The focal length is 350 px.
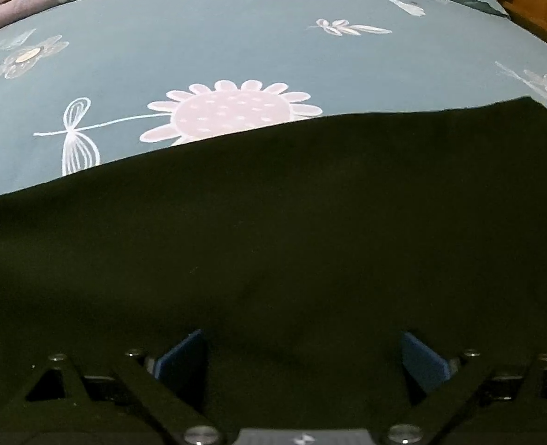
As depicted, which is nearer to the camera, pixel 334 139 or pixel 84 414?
pixel 84 414

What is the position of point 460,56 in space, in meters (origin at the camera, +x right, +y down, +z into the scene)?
(0.281, -0.267, 0.437)

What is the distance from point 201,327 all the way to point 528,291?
0.19 metres

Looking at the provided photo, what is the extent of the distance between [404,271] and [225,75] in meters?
0.27

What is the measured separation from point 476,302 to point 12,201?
298 millimetres

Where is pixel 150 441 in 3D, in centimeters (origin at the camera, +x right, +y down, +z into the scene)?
(-2.6, 4.3, 5.7)

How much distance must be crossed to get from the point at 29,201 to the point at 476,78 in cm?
50.6

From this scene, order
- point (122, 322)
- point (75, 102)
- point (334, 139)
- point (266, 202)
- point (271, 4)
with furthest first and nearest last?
point (271, 4)
point (75, 102)
point (334, 139)
point (266, 202)
point (122, 322)

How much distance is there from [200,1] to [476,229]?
2.085 ft

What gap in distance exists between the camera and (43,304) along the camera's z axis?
0.15 metres

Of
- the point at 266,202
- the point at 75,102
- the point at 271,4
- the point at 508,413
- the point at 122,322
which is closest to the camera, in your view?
the point at 508,413

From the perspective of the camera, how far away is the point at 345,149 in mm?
229

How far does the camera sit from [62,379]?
82mm

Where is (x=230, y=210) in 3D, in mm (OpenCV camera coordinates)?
(-24, -7, 194)

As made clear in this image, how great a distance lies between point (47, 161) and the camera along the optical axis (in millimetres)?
242

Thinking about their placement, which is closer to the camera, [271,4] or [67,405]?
[67,405]

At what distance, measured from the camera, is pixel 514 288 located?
0.17m

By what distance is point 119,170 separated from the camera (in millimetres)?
206

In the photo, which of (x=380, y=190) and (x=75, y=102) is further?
(x=75, y=102)

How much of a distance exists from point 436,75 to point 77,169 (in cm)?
39.8

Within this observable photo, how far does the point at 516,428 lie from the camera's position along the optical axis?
1.95 inches

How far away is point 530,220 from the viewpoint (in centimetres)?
20.0

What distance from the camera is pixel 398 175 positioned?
0.22 metres
